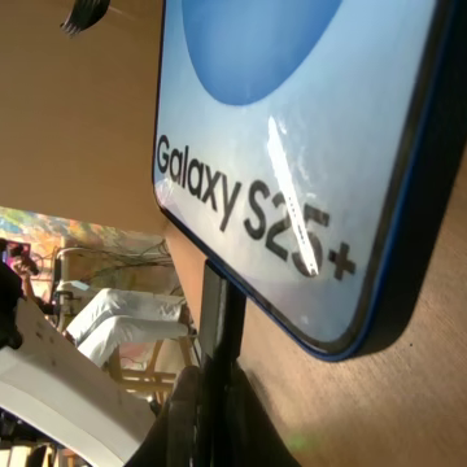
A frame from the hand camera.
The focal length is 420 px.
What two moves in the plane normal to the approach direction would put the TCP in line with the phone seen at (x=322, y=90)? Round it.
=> 1 centimetre right, then 7 centimetres up.
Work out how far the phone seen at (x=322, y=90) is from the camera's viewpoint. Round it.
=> About 5 centimetres.
